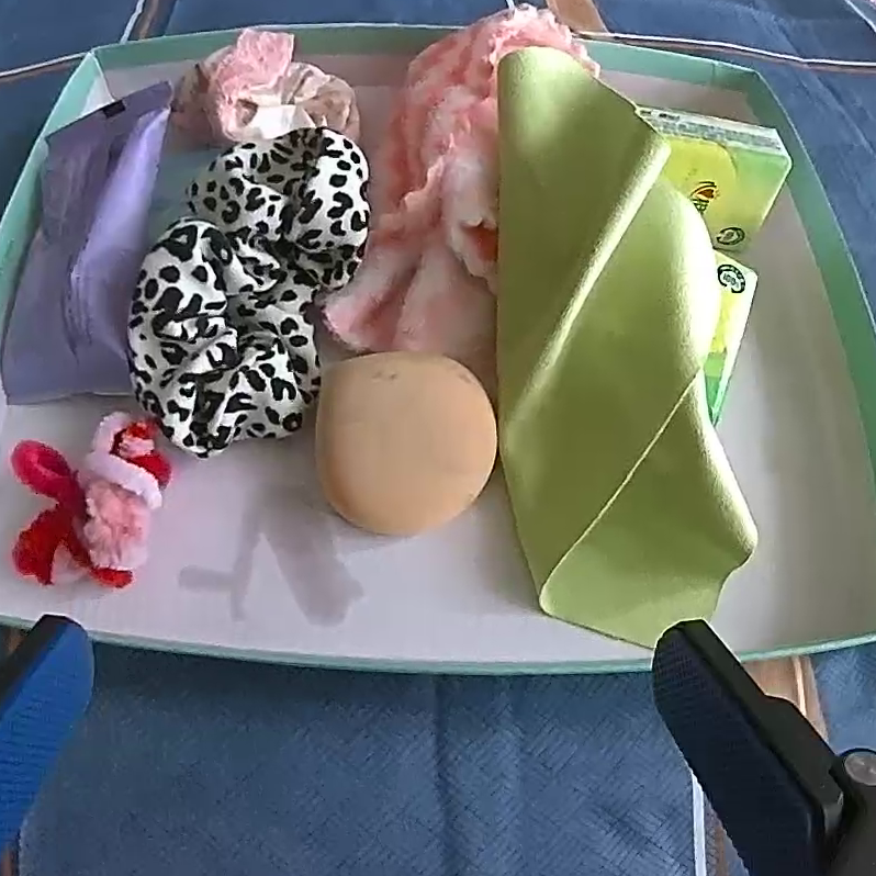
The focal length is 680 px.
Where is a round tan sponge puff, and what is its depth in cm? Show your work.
Pixel: (403, 445)
Opposite edges: (406, 351), (406, 536)
Size in pixels = 536 - 351 = 185 px
Physical size ≈ 4.8 cm
Distance = focal length · physical size / size in pixels = 680 · 4.8 / 185 = 17.6 cm
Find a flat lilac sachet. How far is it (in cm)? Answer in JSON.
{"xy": [81, 277], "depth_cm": 17.9}
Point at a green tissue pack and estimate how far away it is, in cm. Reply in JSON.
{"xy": [728, 177], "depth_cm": 18.3}
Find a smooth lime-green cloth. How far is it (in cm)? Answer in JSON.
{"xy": [607, 354], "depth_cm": 16.4}
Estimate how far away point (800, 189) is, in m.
0.205
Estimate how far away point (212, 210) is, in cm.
17.2
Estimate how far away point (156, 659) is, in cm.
16.9
